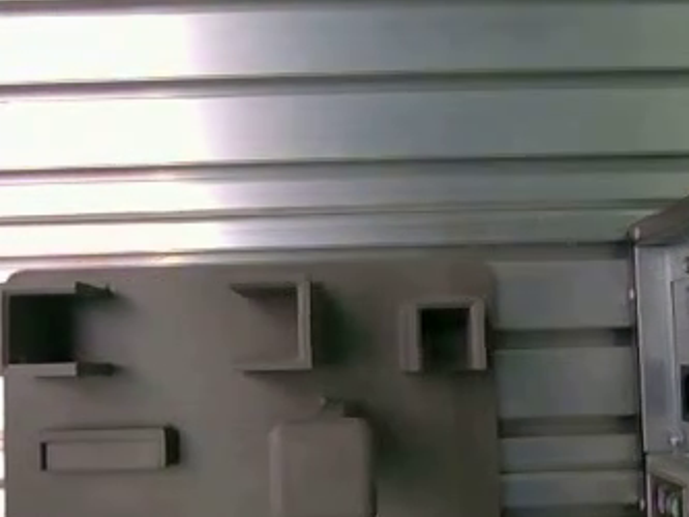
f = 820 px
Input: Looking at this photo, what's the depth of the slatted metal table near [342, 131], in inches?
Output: Roughly 15.1in.
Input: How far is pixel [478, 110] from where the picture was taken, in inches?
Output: Roughly 15.1in.
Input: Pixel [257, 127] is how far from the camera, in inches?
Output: Roughly 15.2in.
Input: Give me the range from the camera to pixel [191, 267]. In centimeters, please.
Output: Roughly 37.3cm.
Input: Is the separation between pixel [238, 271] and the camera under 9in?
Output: No.
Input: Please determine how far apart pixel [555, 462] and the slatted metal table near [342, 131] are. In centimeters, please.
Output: Roughly 18.0cm.
